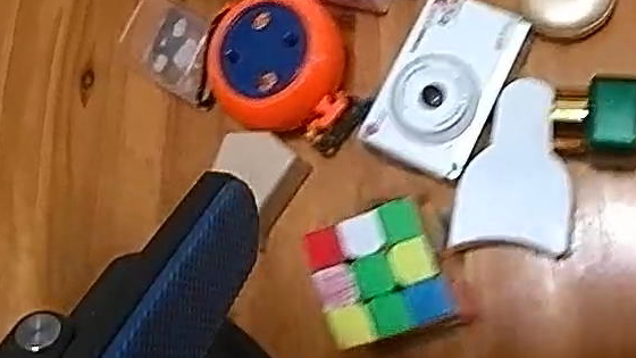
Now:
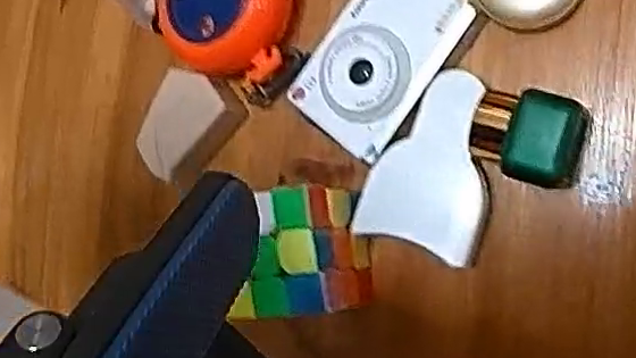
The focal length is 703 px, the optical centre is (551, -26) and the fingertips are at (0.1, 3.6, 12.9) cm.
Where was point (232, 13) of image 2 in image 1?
[293, 64]
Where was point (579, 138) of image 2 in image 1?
out of view
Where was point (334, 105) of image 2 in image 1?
[410, 131]
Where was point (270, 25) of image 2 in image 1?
[330, 73]
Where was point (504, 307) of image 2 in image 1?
[602, 286]
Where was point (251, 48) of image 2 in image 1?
[315, 96]
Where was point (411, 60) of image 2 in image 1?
[479, 77]
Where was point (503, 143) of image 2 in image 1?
[584, 128]
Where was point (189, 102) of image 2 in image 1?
[255, 157]
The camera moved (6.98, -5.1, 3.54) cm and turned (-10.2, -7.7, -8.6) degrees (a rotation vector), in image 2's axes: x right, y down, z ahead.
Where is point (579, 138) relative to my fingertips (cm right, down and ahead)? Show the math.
Same point in image 1: out of view, so can't triangulate
Estimated depth ≈ 28.5 cm
Right of the camera = (x − centre x) × depth ÷ focal length = (579 − 551) × 28.5 ÷ 703 = 1.1 cm
Down from the camera = (y − centre y) × depth ÷ focal length = (138 − (-26)) × 28.5 ÷ 703 = 6.6 cm
Offset = (right, down, depth) − fingertips = (1.1, 6.6, 28.5) − (0.1, 3.6, 12.9) = (1.0, 3.0, 15.6) cm
Between the fingers? no
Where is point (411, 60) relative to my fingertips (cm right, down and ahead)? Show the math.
Same point in image 1: (479, 77)
Lens distortion: small
With the camera's turn undone = (479, 77) rotated by (10.2, 7.7, 8.6) degrees = (569, -54)
Disparity in x = 569 − 411 = 158 px
Pixels from centre = 569 − 551 = 18 px
Depth = (focal length × move right − pixels from centre × move ahead) ÷ disparity = (703 × 6.98 − 18 × 3.54) ÷ 158 = (4906.94 − 63.72) ÷ 158 = 4843.22 ÷ 158 = 30.7 cm
Right of the camera = (x − centre x) × depth ÷ focal length = (411 − 551) × 30.7 ÷ 703 = -6.1 cm
Down from the camera = (y − centre y) × depth ÷ focal length = (60 − (-26)) × 30.7 ÷ 703 = 3.8 cm
Offset = (right, down, depth) − fingertips = (-6.1, 3.8, 30.7) − (0.1, 3.6, 12.9) = (-6.2, 0.2, 17.8) cm
Between the fingers? no
